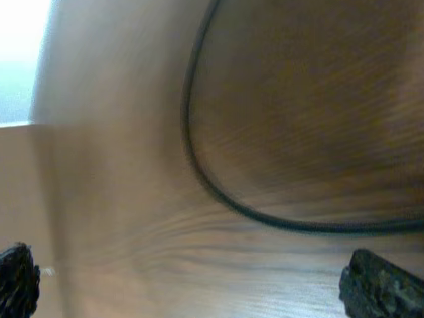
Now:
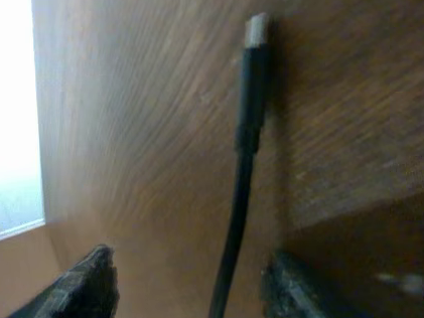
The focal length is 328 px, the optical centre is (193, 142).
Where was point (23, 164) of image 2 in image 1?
[26, 52]
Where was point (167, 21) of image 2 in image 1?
out of view
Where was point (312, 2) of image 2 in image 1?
out of view
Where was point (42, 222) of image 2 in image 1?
[29, 122]
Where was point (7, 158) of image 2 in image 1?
[13, 40]
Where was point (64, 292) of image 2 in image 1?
on the gripper
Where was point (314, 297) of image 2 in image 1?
on the gripper
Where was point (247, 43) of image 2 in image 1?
out of view
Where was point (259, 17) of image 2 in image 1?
out of view
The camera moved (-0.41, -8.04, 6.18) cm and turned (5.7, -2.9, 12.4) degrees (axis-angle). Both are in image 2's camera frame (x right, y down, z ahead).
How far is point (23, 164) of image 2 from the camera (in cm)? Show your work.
Match in image 1: (26, 52)
Lens distortion: small
Without the rotation = (26, 52) rotated by (-5.7, 2.9, -12.4) degrees = (38, 122)
Parallax in y = 122 - 164 = -42 px
Pixels from centre = 122 - 142 = -20 px
Depth = (focal length * move down - pixels from centre * move ahead) / parallax = (328 * (-8.04) - (-20) * 6.18) / (-42) = (-2637.12 - (-123.6)) / (-42) = -2513.52 / (-42) = 59.8 cm
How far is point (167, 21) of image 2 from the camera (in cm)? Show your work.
Match in image 1: out of view, so can't triangulate
Depth: about 12.3 cm
